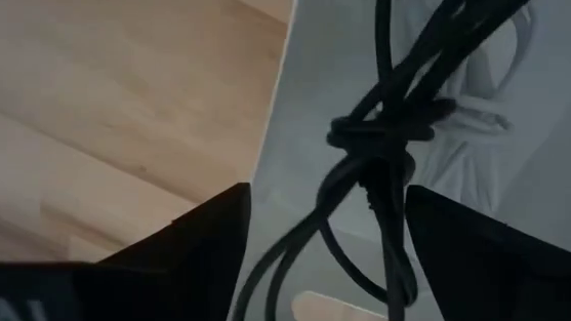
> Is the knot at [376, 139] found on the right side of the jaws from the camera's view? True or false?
True
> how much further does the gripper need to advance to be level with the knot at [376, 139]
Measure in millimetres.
About 15 millimetres, forward only.
